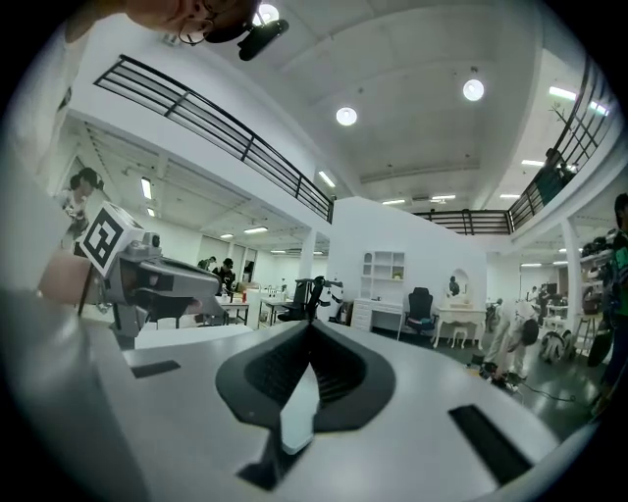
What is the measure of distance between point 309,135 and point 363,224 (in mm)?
3008

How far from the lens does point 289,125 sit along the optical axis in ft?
11.21

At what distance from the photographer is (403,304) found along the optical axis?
279.1 centimetres

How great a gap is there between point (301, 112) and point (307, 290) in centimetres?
478.9

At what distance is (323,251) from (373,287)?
3.25 metres

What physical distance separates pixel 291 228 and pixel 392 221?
2.90 m

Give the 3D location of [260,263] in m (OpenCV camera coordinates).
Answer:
(-2.541, 0.695, 6.725)

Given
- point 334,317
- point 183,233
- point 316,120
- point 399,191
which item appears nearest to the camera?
point 334,317

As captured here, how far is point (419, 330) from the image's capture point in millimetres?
2202

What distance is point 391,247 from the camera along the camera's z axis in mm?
3217

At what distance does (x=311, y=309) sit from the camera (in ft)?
7.03

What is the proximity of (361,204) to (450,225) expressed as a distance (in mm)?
3066

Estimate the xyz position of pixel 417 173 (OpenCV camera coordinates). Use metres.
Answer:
(4.207, -3.088, 4.932)

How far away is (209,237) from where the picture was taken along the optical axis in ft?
19.13

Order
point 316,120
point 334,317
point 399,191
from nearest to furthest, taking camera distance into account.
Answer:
1. point 334,317
2. point 316,120
3. point 399,191

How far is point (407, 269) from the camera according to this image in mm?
2925

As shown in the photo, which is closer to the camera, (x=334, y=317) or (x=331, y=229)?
(x=334, y=317)

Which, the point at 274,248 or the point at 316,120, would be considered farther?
the point at 274,248

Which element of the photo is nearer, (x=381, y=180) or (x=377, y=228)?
(x=377, y=228)

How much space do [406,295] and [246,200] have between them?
4.09 meters

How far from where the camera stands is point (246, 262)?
6714 mm

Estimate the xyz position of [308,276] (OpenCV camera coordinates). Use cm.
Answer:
(-14.0, 69.0, 353.8)

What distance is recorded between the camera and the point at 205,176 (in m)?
2.25
